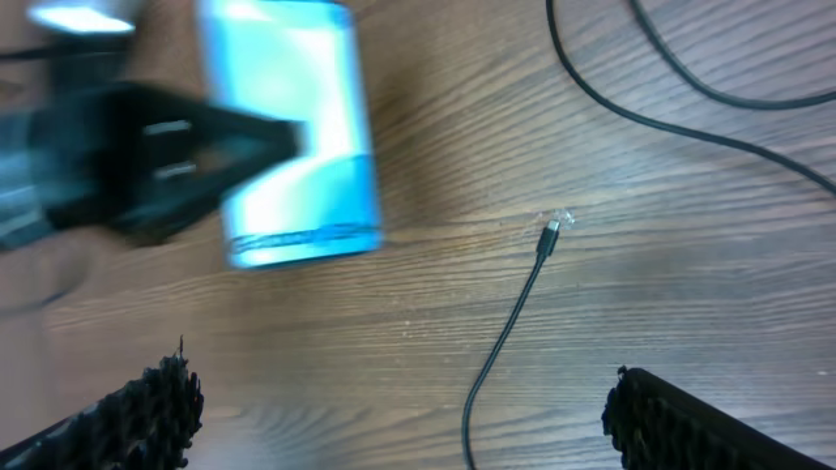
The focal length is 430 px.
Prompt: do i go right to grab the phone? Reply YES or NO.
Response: NO

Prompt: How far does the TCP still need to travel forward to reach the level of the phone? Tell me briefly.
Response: 13.6cm ahead.

